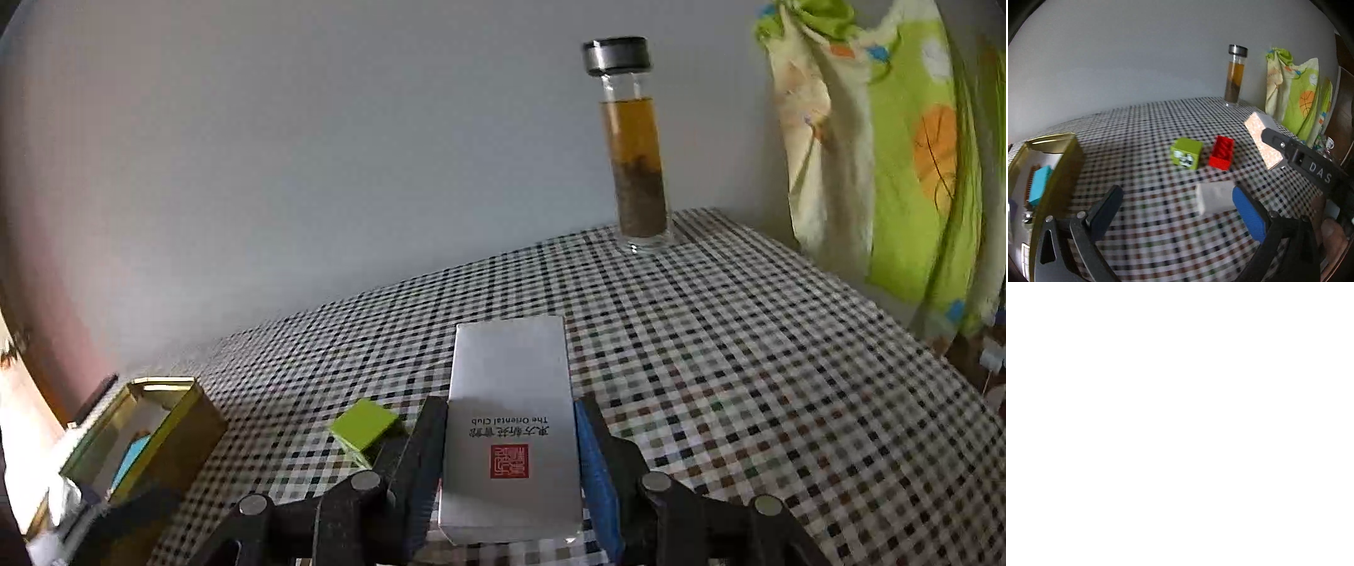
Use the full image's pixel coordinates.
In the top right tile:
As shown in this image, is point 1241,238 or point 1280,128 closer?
point 1241,238

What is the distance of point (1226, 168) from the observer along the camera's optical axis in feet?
0.620

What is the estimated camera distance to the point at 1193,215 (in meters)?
0.141

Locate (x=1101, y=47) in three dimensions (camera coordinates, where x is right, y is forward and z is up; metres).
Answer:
(-0.221, 0.249, 0.293)

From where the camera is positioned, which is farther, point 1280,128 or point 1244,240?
point 1280,128

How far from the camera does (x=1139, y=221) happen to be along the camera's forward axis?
0.132m

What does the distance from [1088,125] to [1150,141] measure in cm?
20.6

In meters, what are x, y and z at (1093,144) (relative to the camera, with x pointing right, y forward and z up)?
(-0.178, 0.238, 0.009)

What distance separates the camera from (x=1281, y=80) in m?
0.398

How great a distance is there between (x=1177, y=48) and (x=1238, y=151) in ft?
1.147

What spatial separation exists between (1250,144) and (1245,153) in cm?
3.9

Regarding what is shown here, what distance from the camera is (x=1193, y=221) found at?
0.441 ft

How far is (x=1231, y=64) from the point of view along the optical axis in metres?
0.337

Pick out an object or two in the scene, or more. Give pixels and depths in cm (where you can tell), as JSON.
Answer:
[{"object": "red brick", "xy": [1221, 155], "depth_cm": 20.0}, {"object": "teal brick", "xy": [1039, 185]}, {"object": "small white block", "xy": [1213, 199], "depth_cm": 13.6}, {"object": "green block", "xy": [1186, 153], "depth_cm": 18.4}, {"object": "gold tin", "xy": [1062, 164]}]

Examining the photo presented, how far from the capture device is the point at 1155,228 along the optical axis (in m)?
0.127

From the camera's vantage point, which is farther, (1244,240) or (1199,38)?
(1199,38)

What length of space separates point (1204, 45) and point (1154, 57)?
0.569 ft

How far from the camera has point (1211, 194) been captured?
140 mm
